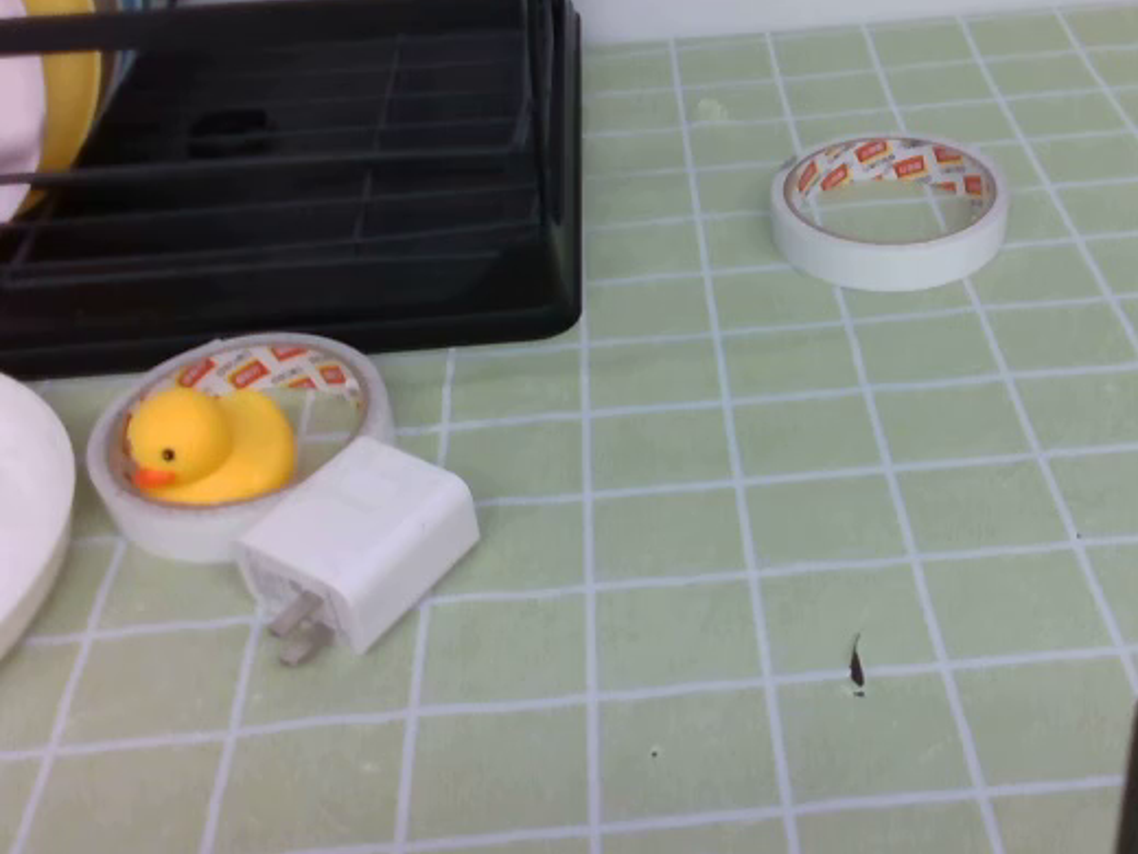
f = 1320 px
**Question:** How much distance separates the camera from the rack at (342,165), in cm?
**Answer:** 50.6 centimetres

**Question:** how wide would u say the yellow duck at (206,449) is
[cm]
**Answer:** 3.3 centimetres

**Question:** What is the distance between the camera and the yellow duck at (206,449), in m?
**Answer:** 0.401 metres

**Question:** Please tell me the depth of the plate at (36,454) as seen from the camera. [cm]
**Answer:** 41.9 centimetres

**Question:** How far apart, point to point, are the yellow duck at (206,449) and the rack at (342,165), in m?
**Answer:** 0.151 metres

